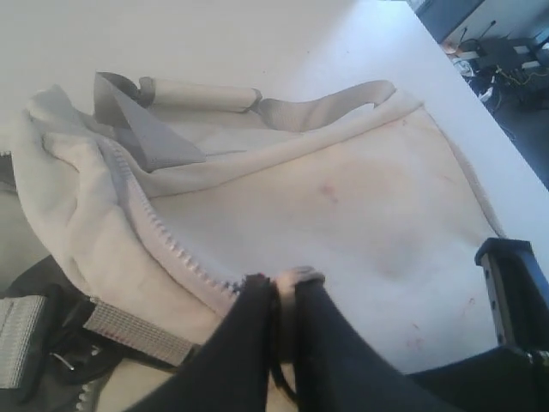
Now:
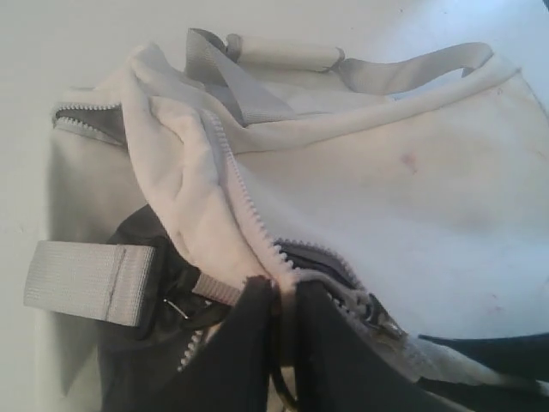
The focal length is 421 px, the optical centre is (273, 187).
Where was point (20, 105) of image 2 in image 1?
out of view
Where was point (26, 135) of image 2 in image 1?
out of view
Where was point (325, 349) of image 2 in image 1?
on the gripper
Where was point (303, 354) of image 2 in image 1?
on the gripper
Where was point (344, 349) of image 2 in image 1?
on the gripper
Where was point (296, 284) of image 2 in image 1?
on the gripper
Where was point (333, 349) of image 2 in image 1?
on the gripper
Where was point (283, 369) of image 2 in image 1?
on the gripper
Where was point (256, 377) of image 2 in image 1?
on the gripper
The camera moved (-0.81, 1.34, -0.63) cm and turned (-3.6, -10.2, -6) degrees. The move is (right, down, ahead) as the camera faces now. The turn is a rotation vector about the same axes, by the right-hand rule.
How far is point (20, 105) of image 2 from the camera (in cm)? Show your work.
In image 1: out of view, so can't triangulate
Depth by eye ~ 33.6 cm
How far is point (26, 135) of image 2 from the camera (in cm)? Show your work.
In image 1: out of view, so can't triangulate
Depth by eye ~ 32.5 cm
